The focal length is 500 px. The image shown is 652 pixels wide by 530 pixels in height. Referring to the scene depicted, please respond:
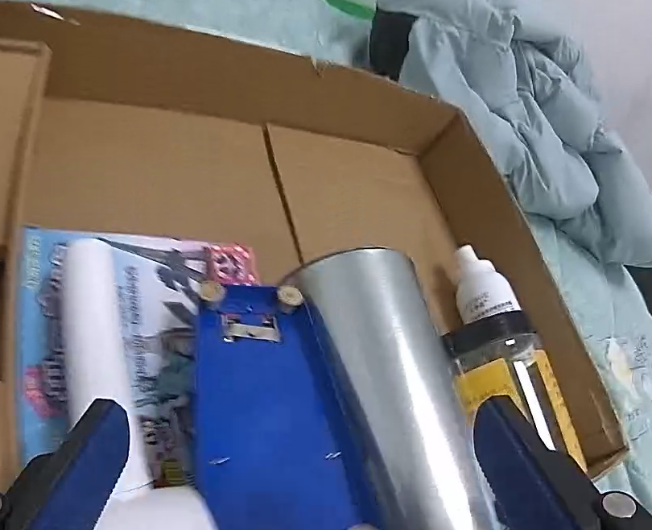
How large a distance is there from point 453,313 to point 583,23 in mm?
1128

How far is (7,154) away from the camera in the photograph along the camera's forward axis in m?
0.216

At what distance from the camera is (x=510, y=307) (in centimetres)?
35.9

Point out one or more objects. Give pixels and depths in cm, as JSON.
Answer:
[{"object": "yellow-labelled jar", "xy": [508, 375], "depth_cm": 26.6}, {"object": "silver cylinder", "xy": [395, 383], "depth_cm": 22.7}, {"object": "open cardboard box", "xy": [363, 109], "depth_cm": 43.9}, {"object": "colourful booklet", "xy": [154, 295], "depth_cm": 24.1}, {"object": "crumpled blue jacket", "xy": [524, 109], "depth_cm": 53.2}, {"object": "white bottle", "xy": [484, 299], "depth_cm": 36.9}]

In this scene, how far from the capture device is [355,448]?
8.06 inches

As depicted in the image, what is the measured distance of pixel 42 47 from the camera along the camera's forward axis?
0.253 meters

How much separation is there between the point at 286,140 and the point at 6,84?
0.805ft

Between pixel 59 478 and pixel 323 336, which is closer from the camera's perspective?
pixel 59 478

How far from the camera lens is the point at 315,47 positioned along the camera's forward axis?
62.6 cm

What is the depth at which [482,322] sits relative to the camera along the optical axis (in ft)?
0.929

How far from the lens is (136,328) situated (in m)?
0.227

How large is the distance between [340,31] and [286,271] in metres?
0.508

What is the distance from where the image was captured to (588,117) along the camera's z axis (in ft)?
1.794

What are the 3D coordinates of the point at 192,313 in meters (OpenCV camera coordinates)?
(-0.068, 0.025, 0.248)

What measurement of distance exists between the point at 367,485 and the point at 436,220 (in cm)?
31.4

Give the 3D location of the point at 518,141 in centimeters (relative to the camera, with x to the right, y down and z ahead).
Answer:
(21.9, -13.9, 52.0)

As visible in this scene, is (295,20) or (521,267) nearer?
(521,267)

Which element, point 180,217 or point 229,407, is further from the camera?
point 180,217
